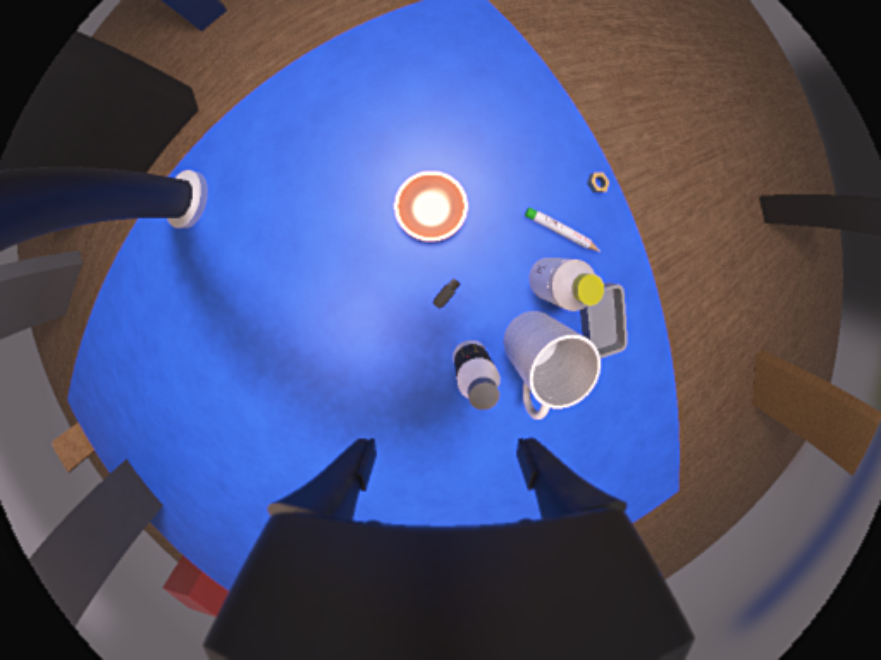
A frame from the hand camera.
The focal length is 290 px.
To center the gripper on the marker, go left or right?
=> Right
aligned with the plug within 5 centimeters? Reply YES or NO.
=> YES
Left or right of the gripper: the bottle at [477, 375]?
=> Right
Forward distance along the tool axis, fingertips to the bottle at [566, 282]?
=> 17.0 centimeters
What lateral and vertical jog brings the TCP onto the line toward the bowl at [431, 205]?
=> 1.5 centimeters left / 13.6 centimeters up
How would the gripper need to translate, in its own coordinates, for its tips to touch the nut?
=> 20.9 centimeters right / 19.0 centimeters up / 25.6 centimeters forward
